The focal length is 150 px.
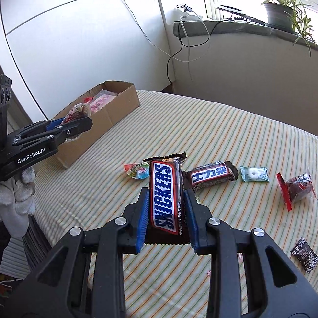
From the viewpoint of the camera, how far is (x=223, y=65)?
483 mm

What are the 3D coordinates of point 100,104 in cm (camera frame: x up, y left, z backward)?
(14.2, 15.5, -35.5)

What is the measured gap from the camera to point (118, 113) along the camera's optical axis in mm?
339

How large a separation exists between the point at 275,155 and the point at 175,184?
20.5 cm

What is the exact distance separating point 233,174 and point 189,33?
610 mm

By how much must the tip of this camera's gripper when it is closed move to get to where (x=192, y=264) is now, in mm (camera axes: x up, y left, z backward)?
(-92, -32, -12)

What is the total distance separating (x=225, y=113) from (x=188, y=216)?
0.883ft

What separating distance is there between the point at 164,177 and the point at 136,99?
12.04 inches

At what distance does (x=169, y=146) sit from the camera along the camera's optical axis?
0.880 feet

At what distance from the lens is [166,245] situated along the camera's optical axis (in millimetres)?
165

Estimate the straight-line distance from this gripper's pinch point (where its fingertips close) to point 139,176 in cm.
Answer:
10.1

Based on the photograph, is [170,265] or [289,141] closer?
[170,265]

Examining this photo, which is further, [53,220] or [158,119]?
[158,119]

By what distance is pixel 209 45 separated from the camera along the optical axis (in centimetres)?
45.6

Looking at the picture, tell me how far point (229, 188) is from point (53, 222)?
306 mm

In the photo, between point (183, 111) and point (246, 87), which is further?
point (246, 87)

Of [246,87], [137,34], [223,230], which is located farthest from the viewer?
[246,87]

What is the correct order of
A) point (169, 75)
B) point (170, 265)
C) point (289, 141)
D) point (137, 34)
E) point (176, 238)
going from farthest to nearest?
point (169, 75)
point (137, 34)
point (289, 141)
point (170, 265)
point (176, 238)

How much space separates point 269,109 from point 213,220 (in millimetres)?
634

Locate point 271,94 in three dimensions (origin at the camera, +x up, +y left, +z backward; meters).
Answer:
(0.253, -0.443, -0.430)

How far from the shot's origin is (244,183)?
19.1cm

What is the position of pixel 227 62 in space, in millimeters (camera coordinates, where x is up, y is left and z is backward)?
(385, -268, -464)

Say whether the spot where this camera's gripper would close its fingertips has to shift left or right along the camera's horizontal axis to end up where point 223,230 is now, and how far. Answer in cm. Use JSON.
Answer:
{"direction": "right", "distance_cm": 2.7}

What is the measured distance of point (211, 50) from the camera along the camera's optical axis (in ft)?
1.530

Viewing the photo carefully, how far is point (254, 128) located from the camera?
24.6 cm

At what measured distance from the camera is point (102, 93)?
0.383m

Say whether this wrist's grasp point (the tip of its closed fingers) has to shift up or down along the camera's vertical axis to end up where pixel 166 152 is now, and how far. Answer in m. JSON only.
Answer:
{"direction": "up", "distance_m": 0.044}
